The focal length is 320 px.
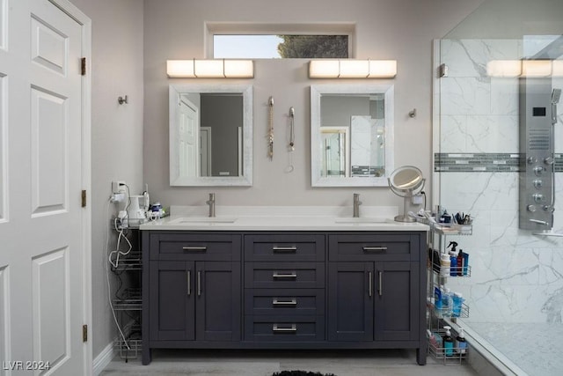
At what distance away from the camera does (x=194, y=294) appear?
201 centimetres

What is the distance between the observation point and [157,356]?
2.14 m

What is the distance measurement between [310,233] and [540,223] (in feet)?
4.90

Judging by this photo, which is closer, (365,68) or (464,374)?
(464,374)

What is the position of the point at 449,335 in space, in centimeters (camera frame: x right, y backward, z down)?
(115, -215, 101)

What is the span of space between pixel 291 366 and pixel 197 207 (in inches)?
53.5

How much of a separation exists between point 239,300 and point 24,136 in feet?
4.67

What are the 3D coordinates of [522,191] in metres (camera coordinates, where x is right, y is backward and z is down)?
(1.62, -2.12, 0.02)

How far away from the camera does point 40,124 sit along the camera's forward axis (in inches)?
58.4

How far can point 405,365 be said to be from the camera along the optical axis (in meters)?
2.06

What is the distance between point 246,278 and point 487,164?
6.21ft

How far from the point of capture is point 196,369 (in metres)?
2.01

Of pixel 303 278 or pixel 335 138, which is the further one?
pixel 335 138

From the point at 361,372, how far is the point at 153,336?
4.41ft

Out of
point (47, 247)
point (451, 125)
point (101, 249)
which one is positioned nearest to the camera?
point (47, 247)

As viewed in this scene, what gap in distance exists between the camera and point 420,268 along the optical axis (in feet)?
6.68

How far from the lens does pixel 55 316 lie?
1595 mm

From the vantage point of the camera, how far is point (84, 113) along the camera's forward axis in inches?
70.6

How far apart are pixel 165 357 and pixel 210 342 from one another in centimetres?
39

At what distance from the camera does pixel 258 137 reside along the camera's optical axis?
2.56 m

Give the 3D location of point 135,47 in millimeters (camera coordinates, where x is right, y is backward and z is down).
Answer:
(-1121, -2414, -1077)

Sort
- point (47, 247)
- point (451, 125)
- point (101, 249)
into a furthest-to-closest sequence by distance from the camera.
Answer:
point (451, 125) → point (101, 249) → point (47, 247)

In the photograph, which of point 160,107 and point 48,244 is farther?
point 160,107
